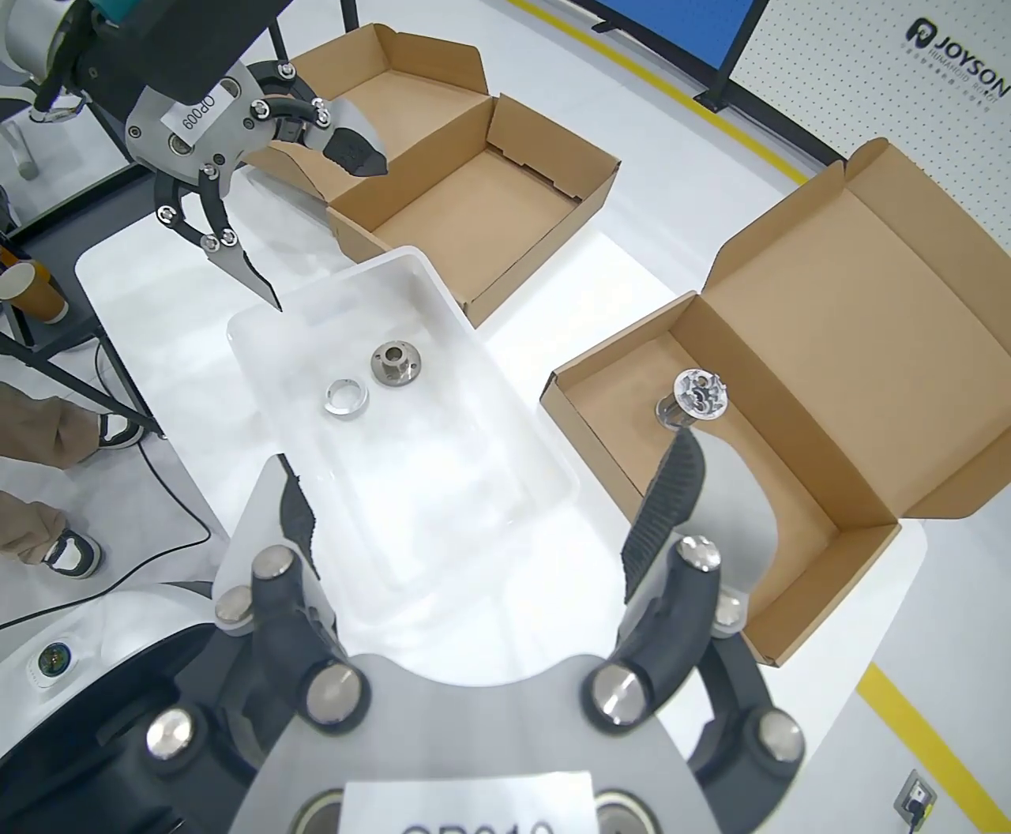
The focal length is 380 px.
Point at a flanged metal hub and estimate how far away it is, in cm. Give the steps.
Position in the image: (396, 364)
Edges: (372, 372), (419, 356)
Size in the image = √((419 − 372)² + (372 − 356)²) = 50 px
Real size ≈ 5.5 cm
Distance from the camera = focal length × real size / size in the image = 380 × 5.5 / 50 = 41.8 cm
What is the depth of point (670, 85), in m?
1.527
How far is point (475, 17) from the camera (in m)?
1.532
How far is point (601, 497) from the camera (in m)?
0.405
